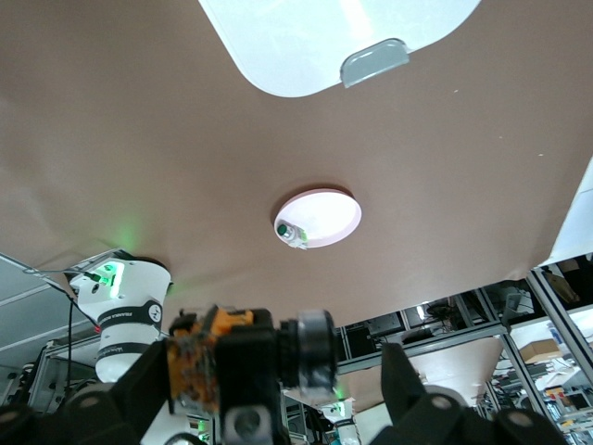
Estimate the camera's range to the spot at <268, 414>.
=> 12.4 cm.
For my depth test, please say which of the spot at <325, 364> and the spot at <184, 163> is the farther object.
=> The spot at <184, 163>.
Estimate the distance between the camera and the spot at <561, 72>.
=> 56.8 cm.
